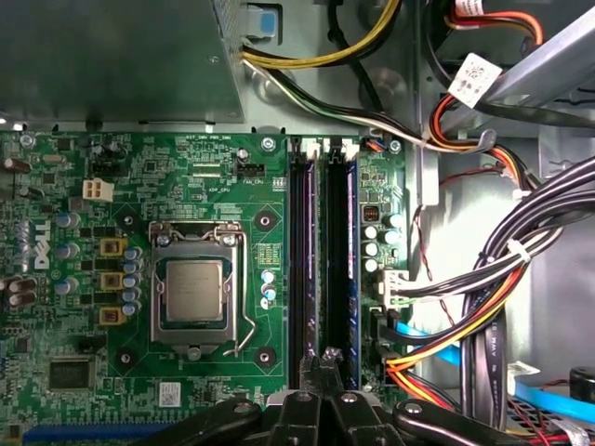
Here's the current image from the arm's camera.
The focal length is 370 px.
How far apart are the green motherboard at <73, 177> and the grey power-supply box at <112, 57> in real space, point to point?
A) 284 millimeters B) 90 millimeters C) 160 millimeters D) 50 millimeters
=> B
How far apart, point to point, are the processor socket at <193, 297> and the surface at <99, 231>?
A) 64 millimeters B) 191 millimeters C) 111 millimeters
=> A
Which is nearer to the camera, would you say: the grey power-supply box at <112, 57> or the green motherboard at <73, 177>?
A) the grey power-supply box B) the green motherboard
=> A
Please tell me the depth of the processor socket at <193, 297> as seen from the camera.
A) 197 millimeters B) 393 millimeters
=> A
